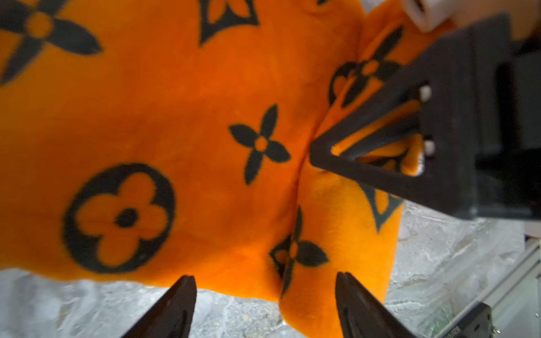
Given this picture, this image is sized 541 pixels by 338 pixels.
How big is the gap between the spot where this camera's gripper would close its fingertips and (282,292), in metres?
0.050

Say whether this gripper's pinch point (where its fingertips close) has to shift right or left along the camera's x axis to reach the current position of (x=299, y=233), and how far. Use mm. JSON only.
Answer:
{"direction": "right", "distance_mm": 23}

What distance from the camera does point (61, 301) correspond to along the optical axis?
0.114 m

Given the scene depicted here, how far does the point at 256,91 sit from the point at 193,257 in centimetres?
11.4

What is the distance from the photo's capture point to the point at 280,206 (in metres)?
0.147

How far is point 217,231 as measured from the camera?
13.0 centimetres

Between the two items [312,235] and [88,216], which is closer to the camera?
[88,216]

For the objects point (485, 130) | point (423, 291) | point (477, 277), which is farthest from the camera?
point (477, 277)

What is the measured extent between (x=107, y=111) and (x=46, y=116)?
0.99 inches

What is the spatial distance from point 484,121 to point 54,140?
0.182m

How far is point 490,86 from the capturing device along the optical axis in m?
0.062

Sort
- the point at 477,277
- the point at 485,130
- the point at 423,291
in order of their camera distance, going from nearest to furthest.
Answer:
the point at 485,130
the point at 423,291
the point at 477,277

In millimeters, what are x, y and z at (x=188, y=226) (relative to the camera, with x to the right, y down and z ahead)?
(-52, 35, 123)

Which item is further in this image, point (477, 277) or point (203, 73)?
point (477, 277)

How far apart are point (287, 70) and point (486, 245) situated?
1.307 ft

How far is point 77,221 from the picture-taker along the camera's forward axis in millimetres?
99

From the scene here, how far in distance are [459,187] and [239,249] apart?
12.1 centimetres

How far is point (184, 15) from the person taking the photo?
112mm

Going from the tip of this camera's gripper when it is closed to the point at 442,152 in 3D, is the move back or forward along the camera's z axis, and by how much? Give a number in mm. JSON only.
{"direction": "back", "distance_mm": 25}

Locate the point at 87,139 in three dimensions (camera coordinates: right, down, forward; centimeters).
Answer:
(-9.6, -1.5, 10.0)

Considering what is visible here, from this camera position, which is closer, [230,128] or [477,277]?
[230,128]

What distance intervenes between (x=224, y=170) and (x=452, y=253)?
0.329 metres

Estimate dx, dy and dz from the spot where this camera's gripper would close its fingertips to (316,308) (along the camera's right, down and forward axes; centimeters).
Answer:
(3.0, 2.9, 2.0)

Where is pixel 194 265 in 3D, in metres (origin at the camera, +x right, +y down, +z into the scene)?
(-0.048, 0.059, 0.124)

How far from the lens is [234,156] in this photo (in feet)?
0.437

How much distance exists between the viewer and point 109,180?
10.4 centimetres

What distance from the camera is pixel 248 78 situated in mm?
133
